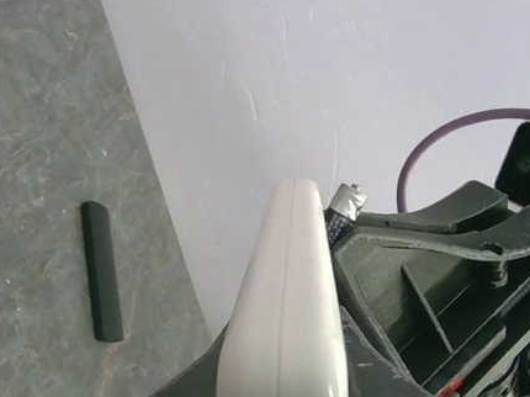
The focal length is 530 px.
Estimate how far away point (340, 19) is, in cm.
77.3
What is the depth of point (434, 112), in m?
0.78
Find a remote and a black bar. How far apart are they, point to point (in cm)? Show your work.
Remote: pixel (284, 260), depth: about 10.7 cm
Black bar: pixel (101, 270), depth: about 55.1 cm
Gap in the image plane: about 20.2 cm
Depth gap = 55.1 - 10.7 = 44.4 cm
Straight-line distance = sqrt(gap in the image plane^2 + depth gap^2) = sqrt(20.2^2 + 44.4^2) = 48.8 cm
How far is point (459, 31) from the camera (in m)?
0.76
